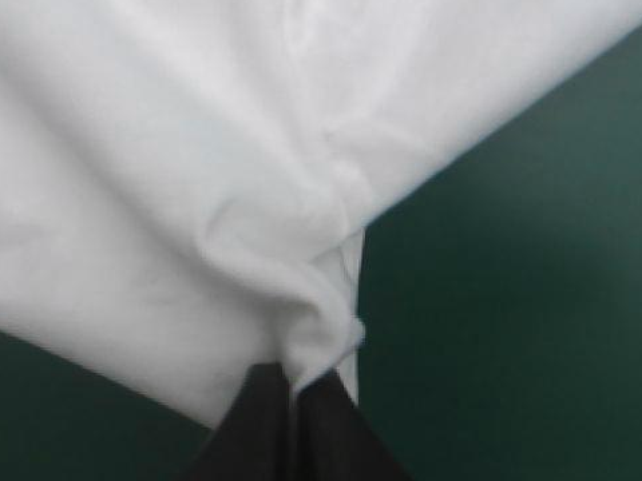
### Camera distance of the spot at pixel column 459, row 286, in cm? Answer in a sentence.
The depth of the spot at pixel column 459, row 286 is 14.8 centimeters.

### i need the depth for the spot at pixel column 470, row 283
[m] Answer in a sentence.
The camera is separated from the spot at pixel column 470, row 283 by 0.147 meters.

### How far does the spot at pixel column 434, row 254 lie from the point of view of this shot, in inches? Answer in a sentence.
From the lens, the spot at pixel column 434, row 254 is about 5.8 inches away.

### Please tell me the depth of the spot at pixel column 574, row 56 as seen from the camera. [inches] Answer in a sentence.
Relative to the camera, the spot at pixel column 574, row 56 sits at a depth of 5.0 inches.

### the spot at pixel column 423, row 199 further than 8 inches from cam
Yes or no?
no

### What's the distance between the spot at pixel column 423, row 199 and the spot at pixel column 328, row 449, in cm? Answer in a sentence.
The straight-line distance between the spot at pixel column 423, row 199 and the spot at pixel column 328, row 449 is 6.9 centimeters.

